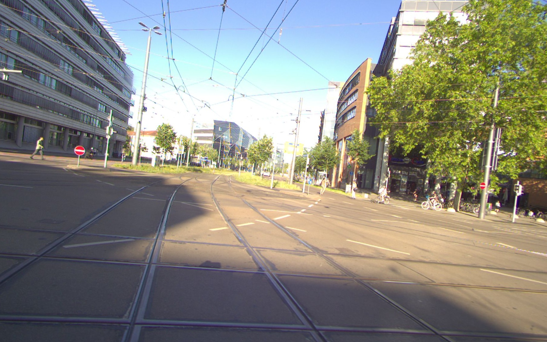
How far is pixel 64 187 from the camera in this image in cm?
1108

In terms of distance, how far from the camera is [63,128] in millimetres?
52913

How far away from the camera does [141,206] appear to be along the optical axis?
29.4ft

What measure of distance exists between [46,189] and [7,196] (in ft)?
7.21

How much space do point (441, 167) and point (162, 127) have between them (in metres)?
34.1

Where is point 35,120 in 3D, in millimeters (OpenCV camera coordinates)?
(-33836, -6841, 44897)

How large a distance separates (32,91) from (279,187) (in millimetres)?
36104

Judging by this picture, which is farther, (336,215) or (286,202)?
(286,202)

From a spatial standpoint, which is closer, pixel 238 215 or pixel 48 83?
pixel 238 215

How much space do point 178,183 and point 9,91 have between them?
106 ft

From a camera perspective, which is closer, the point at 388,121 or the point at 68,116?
the point at 388,121

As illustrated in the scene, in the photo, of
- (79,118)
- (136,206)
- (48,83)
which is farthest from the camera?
(79,118)

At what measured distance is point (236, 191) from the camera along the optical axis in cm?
1991

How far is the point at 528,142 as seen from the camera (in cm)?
3044

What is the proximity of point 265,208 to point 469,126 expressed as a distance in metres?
26.5

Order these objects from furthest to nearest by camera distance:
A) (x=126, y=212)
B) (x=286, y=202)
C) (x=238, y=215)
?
(x=286, y=202), (x=238, y=215), (x=126, y=212)

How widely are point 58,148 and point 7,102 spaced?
15.0m

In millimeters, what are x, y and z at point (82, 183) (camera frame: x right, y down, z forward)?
(-7837, 507, 12919)

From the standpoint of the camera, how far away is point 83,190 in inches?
430

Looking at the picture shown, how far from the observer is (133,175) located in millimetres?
22949

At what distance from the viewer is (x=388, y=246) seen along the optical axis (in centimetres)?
777

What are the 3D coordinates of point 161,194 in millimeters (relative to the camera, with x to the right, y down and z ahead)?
(-4521, 926, 12757)

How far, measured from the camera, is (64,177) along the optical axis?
46.9 ft
